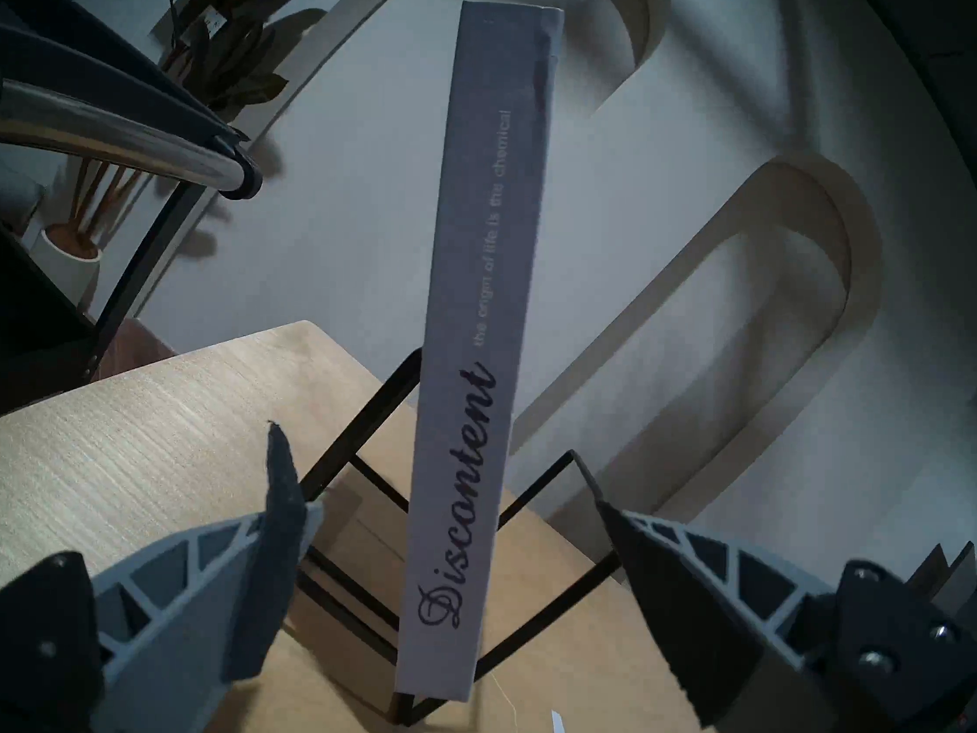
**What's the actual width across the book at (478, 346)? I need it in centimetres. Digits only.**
2.9

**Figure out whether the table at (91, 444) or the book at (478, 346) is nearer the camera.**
book

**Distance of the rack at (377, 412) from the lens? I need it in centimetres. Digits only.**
16.1

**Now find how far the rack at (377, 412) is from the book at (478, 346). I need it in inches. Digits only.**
2.2

